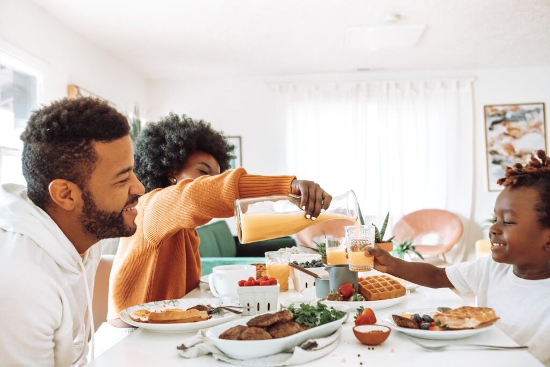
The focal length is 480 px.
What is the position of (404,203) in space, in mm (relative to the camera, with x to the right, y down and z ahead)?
(1712, 269, 6312)

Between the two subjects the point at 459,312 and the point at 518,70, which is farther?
the point at 518,70

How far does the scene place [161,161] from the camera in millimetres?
2293

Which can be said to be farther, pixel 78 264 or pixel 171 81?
pixel 171 81

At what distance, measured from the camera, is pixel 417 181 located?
6.34 metres

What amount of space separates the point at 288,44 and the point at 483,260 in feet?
12.9

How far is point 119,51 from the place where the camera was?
17.5ft

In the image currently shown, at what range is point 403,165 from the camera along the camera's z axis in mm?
6359

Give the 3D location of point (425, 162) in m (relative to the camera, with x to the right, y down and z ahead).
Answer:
(1.99, -0.28, 6.34)

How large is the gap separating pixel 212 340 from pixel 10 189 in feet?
2.18

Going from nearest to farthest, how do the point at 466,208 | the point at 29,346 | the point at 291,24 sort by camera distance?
the point at 29,346 → the point at 291,24 → the point at 466,208

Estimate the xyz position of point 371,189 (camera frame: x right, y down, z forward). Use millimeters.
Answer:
(1292, 79, 6410)

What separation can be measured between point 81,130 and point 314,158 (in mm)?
5367

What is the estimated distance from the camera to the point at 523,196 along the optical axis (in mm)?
1524

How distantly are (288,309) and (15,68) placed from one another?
3614 mm

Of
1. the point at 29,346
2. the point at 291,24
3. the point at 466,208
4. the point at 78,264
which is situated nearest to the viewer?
the point at 29,346

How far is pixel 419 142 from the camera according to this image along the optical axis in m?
6.38

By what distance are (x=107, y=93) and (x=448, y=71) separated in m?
4.35

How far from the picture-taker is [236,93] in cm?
659

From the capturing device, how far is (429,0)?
4.01 metres

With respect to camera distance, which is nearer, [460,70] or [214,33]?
[214,33]

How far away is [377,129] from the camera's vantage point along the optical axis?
21.1 ft

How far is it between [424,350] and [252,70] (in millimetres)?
5559
